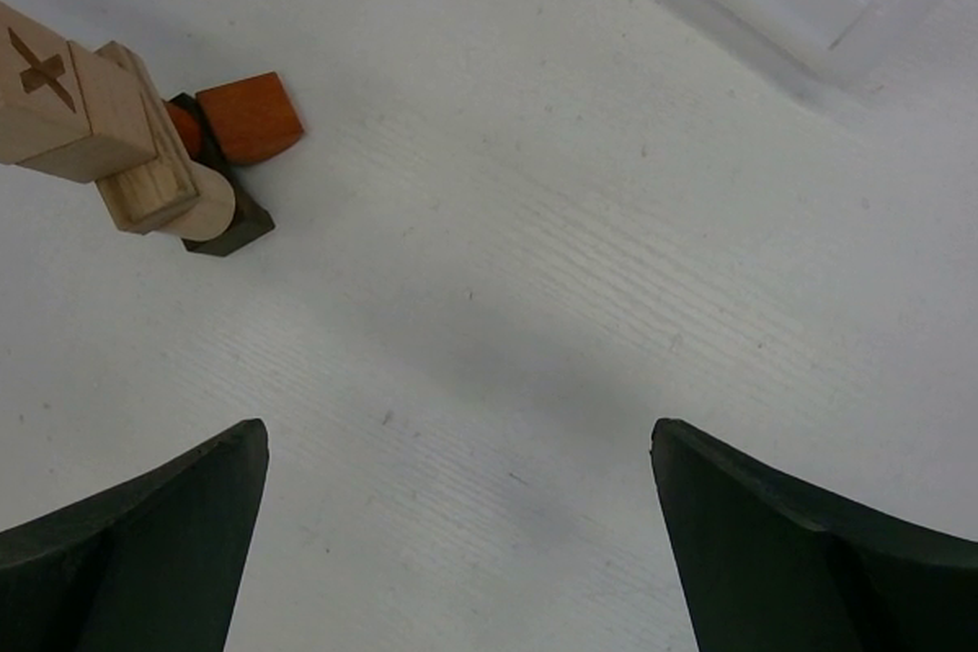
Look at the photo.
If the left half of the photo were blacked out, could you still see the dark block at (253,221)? no
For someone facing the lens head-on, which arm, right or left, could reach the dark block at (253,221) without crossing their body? right
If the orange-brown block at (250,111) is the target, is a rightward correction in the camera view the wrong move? yes
